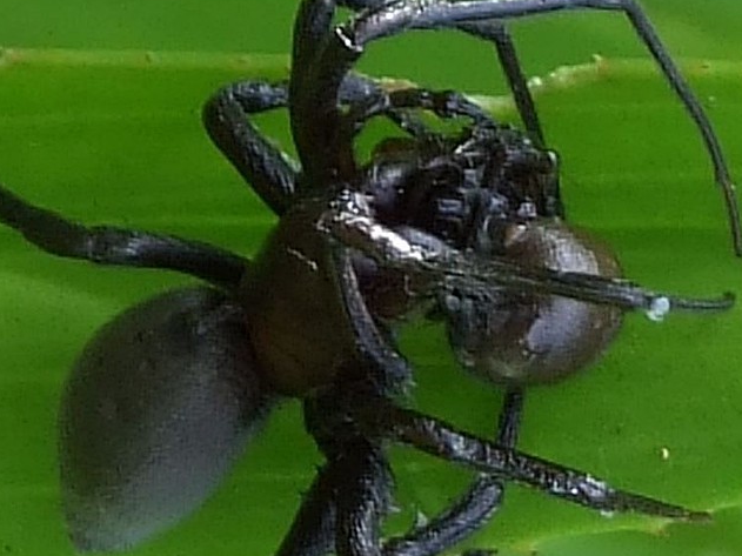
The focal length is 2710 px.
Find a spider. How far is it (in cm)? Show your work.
Pixel: (346, 307)
Edge pixels: (80, 550), (644, 19)
Size in the image = sqrt((644 - 80)^2 + (550 - 19)^2) = 775 px
Real size ≈ 1.3 cm
Distance = focal length * real size / size in the image = 2710 * 1.3 / 775 = 4.5 cm
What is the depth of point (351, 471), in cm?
4.6
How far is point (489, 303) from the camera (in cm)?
4.4
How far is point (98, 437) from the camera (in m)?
0.045
